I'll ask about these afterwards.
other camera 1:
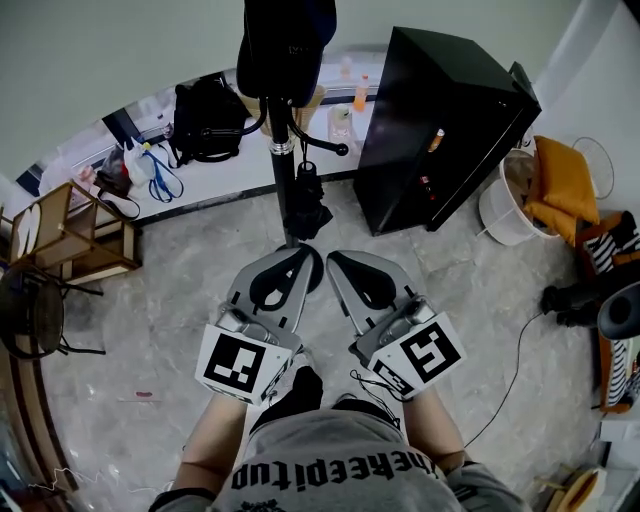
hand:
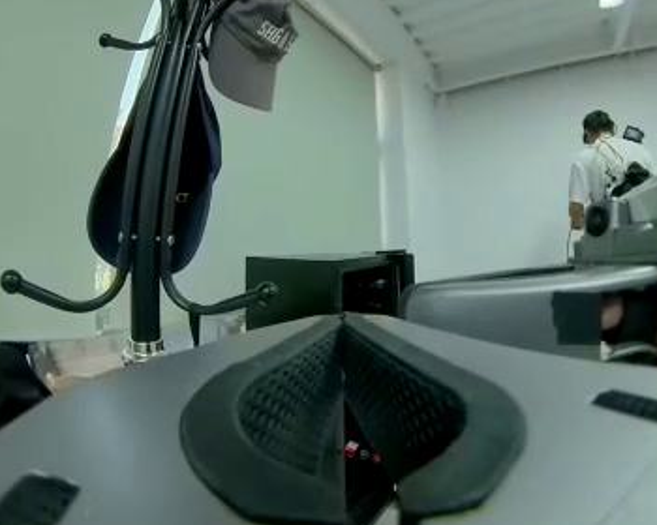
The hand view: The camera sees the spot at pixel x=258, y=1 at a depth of 26.7 centimeters.
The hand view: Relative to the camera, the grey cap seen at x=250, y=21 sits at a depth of 27.9 centimeters.
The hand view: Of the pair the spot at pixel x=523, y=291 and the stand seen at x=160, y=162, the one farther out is the stand seen at x=160, y=162.
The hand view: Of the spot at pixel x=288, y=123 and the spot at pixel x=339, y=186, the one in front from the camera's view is the spot at pixel x=288, y=123.
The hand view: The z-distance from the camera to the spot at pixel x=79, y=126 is 65.0 centimeters.
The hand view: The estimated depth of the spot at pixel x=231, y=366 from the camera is 8.9 centimeters.
